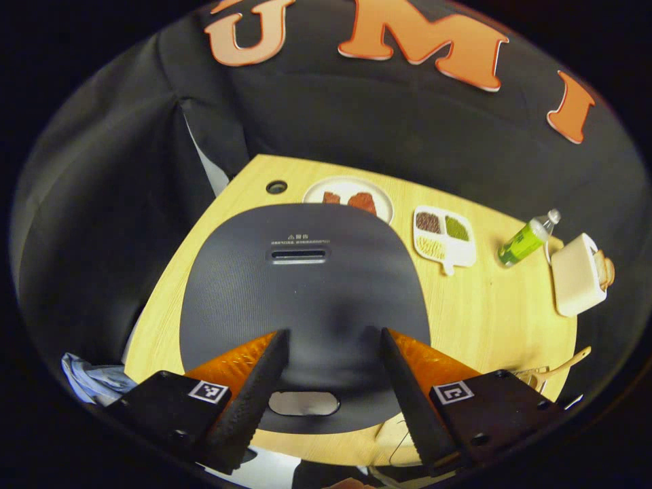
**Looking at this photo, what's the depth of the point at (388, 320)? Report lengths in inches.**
about 7.2 inches

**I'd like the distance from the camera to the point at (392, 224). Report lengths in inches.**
about 18.5 inches

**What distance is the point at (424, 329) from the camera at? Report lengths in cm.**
about 17.6 centimeters

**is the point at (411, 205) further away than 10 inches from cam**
yes

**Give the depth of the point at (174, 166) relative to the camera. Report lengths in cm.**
about 74.5 centimeters

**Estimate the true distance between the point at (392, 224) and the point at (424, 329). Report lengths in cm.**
about 33.2 centimeters

